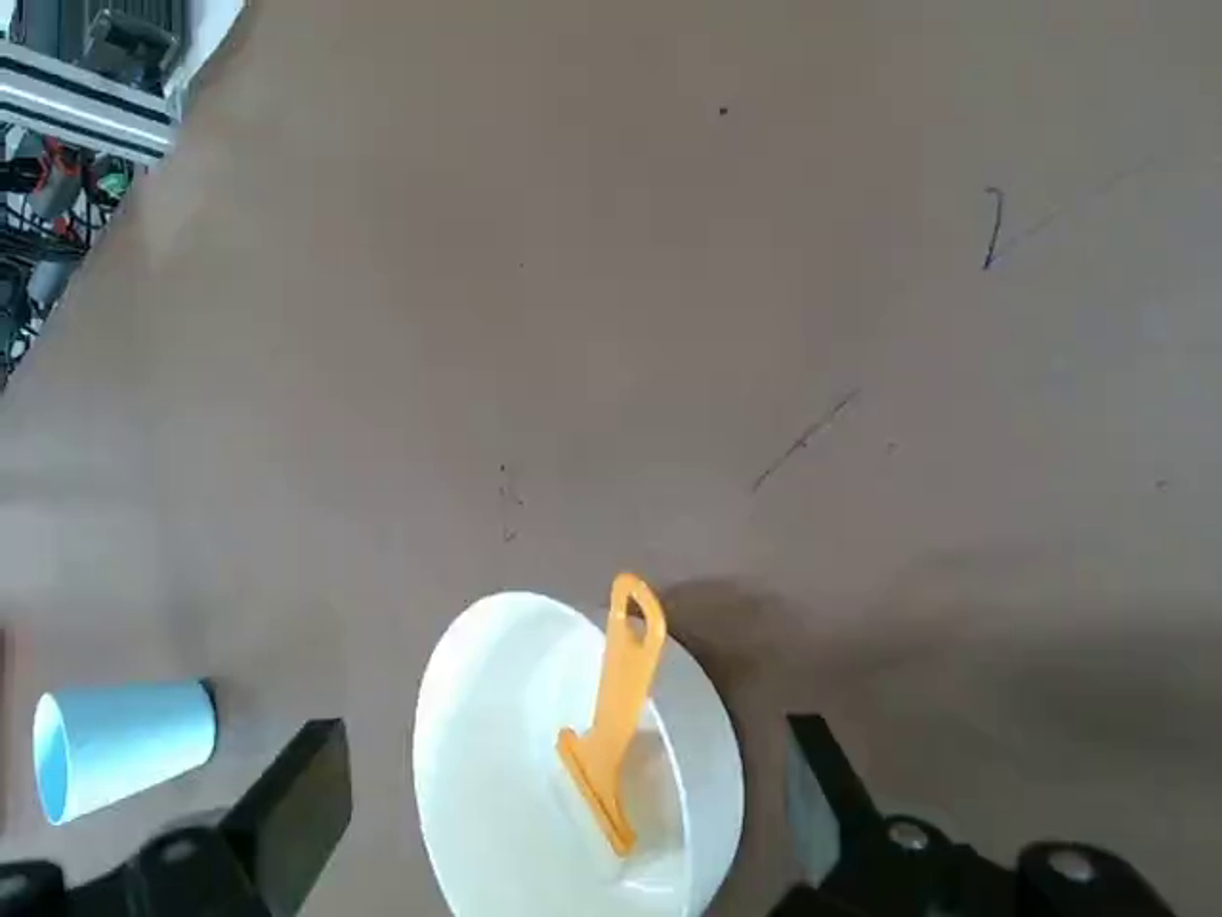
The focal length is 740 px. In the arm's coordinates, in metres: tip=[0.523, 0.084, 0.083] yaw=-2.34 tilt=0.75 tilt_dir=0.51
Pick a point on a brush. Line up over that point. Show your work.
Brush: pixel (615, 707)
Going straight down, the gripper lands at: (777, 661)
Gap right in the picture: about -0.025 m
Gap up in the picture: about -0.009 m
Picture right, in the arm's axes = (cos(yaw), sin(yaw)) = (cos(-2.34), sin(-2.34)) = (-0.696, -0.718)
Picture up, in the arm's axes = (-sin(yaw), cos(yaw)) = (0.718, -0.696)
Move = gap right * picture right + gap up * picture up = -0.025 * (-0.696, -0.718) + (-0.009) * (0.718, -0.696) = (0.011, 0.024) m
New position = tip + move = (0.523, 0.084) + (0.011, 0.024) = (0.534, 0.108) m
Distance to move = sqrt(0.011^2 + 0.024^2) = 0.026 m
Lined up before moving (within 0.02 m)? 0.026 >= 0.02, so no
